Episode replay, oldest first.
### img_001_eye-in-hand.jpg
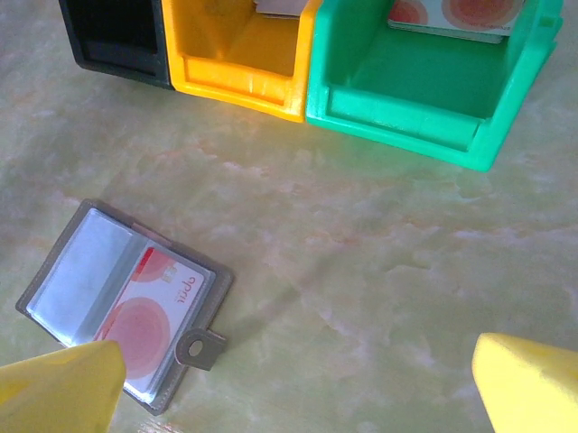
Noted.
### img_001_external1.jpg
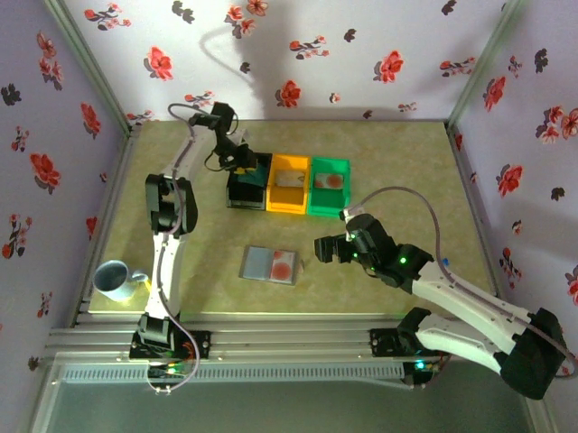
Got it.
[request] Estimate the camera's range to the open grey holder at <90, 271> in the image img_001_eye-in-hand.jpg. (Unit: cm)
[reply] 27.0 centimeters
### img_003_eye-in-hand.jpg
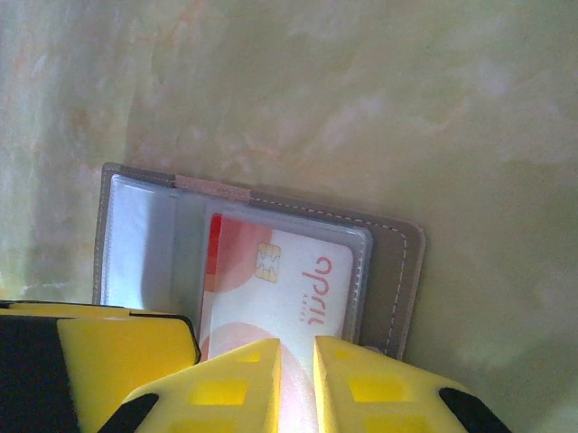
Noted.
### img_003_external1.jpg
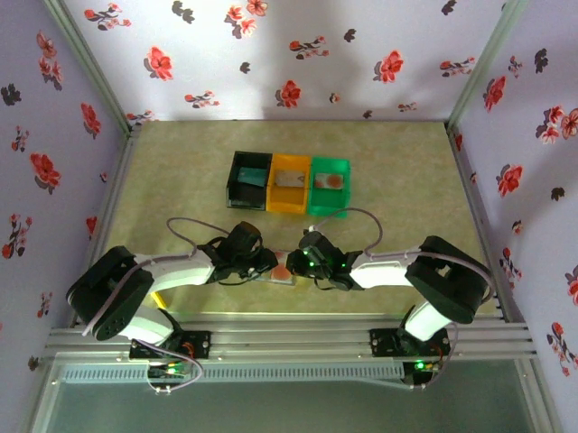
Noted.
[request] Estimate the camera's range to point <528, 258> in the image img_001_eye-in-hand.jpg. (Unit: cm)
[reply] 20.7 centimeters
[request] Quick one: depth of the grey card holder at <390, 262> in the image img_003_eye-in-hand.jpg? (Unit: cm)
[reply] 9.3 centimeters
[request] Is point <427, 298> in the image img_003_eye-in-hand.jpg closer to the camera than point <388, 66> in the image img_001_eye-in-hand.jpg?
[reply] yes
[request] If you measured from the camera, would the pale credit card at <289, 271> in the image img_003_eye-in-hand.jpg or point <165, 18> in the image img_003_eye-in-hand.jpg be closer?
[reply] the pale credit card at <289, 271> in the image img_003_eye-in-hand.jpg
